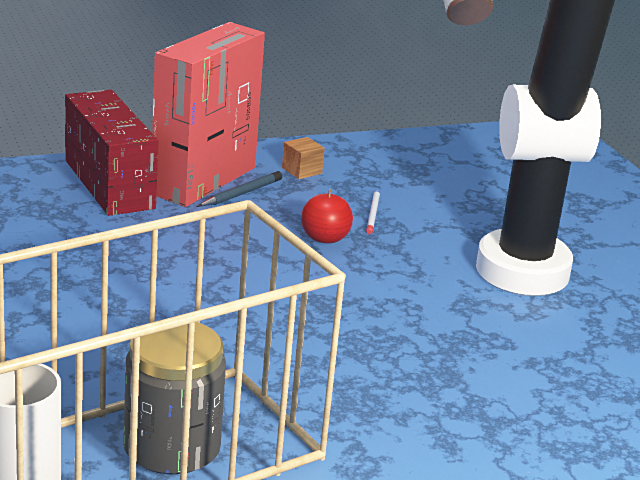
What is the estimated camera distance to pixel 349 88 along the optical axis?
13.170ft

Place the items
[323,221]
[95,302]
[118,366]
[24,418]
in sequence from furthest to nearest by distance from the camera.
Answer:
[323,221] > [95,302] > [118,366] > [24,418]

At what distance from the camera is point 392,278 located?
1585 millimetres

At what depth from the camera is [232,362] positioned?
4.599ft

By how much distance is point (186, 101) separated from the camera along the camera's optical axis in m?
1.634

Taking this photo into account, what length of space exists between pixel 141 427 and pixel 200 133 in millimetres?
547

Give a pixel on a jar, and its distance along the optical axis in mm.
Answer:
[170,399], 1188 mm

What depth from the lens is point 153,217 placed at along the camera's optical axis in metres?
1.666

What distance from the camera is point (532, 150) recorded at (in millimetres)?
1502

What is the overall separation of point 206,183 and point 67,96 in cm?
20.8

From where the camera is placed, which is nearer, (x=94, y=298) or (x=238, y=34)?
(x=94, y=298)

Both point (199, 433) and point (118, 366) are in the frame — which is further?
point (118, 366)

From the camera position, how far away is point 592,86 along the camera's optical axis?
165.47 inches

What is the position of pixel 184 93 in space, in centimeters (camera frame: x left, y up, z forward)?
(16.0, 17.3, 163.1)

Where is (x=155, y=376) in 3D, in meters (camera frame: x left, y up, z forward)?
(0.141, -0.117, 1.184)

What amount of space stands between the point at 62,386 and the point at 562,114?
0.600m

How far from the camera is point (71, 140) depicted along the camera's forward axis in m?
1.746

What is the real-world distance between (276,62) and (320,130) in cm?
50.4
